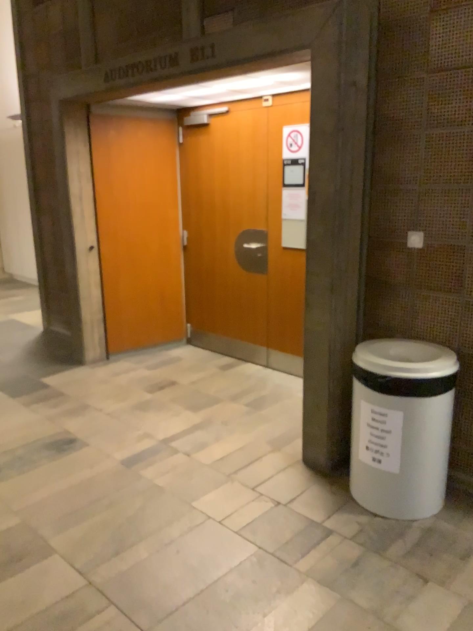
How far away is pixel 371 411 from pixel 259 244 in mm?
2133

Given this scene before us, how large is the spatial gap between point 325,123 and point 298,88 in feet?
4.09

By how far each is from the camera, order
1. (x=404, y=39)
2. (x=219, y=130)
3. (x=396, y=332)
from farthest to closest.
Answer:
(x=219, y=130) → (x=396, y=332) → (x=404, y=39)

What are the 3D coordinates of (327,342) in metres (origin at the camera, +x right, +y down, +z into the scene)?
(0.47, 0.17, 2.70)

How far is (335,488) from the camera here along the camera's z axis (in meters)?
2.67

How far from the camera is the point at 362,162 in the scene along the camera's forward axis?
2.62 m

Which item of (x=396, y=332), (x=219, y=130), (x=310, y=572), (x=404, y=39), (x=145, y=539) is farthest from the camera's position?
(x=219, y=130)

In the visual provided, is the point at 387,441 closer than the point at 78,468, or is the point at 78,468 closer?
the point at 387,441

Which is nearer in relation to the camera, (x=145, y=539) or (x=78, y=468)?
(x=145, y=539)

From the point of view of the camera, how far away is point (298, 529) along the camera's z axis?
2326 mm

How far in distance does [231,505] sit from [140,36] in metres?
3.13

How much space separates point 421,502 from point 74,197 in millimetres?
3369

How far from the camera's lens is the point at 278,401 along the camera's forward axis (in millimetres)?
3715

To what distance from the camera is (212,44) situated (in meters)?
2.87

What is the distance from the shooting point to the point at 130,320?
470 centimetres

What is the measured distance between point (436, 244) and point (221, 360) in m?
2.44

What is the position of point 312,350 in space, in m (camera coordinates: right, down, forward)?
(0.40, 0.21, 2.75)

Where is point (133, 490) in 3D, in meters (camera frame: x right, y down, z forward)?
(-0.51, 0.91, 2.64)

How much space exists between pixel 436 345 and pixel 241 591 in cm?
144

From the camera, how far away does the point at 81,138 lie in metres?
4.20

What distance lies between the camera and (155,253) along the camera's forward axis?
469 centimetres

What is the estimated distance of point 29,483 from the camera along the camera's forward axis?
270cm

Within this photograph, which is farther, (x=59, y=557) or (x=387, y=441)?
(x=387, y=441)
